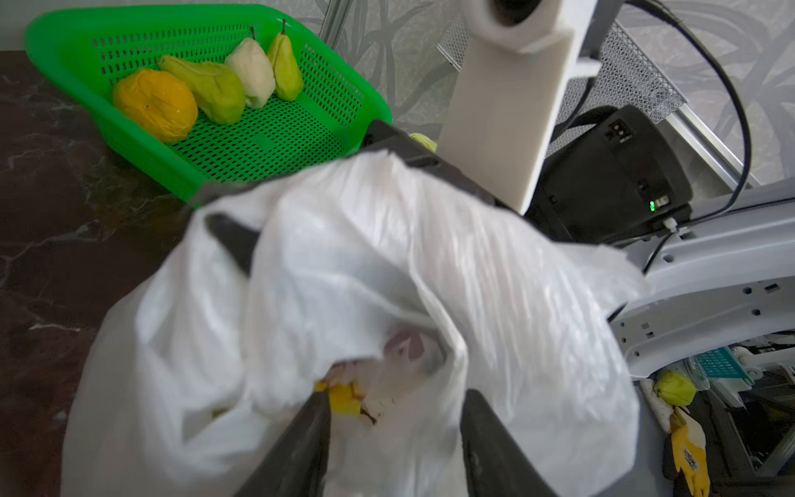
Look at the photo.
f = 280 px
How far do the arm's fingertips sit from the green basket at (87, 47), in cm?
roughly 40.8 centimeters

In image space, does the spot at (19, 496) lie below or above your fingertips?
below

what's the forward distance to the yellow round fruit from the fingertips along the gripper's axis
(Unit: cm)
roughly 26.8 centimeters

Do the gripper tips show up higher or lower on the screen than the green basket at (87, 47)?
lower

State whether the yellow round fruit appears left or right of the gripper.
left

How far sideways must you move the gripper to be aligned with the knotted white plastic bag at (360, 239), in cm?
left 0.9 centimeters

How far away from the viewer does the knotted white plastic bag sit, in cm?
roughly 7.4 centimeters

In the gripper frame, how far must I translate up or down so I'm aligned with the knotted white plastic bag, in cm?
up 5.7 centimeters

